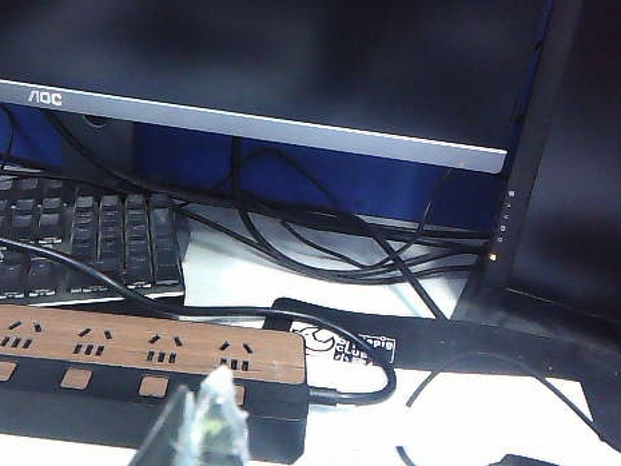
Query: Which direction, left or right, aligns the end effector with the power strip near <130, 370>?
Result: Compared with the jaws, the power strip near <130, 370> is off to the left.
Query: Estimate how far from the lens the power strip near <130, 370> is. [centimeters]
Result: The camera sees the power strip near <130, 370> at a depth of 34.7 cm.
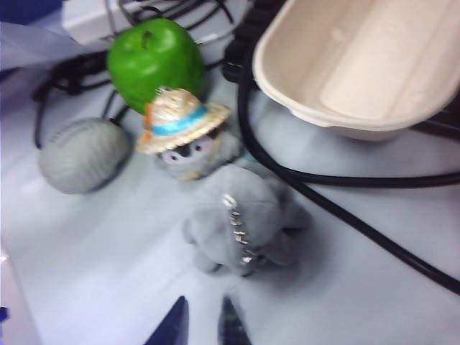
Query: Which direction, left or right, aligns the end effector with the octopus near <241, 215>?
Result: Compared with the jaws, the octopus near <241, 215> is off to the right.
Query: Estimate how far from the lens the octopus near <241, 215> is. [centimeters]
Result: The camera sees the octopus near <241, 215> at a depth of 18.8 cm.
